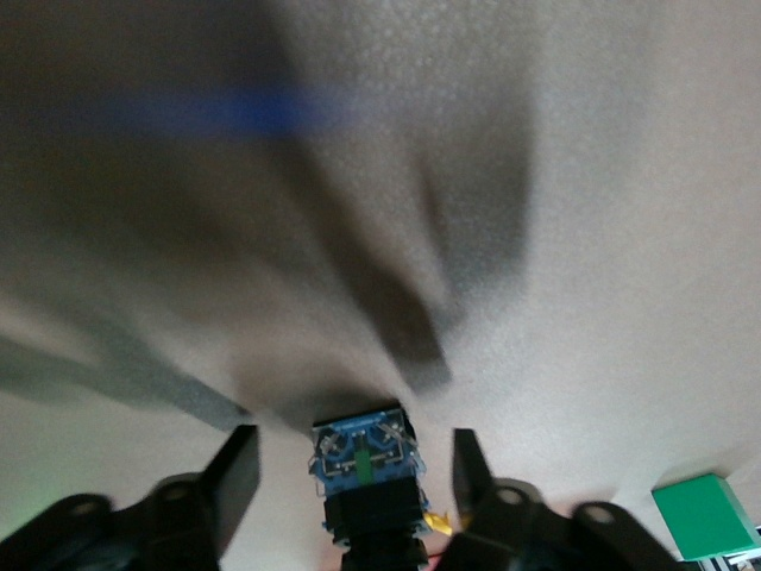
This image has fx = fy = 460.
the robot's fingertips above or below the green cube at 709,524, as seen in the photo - above
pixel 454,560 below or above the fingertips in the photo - below
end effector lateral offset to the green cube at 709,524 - right by 10.1 inches
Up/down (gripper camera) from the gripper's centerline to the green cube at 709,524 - down
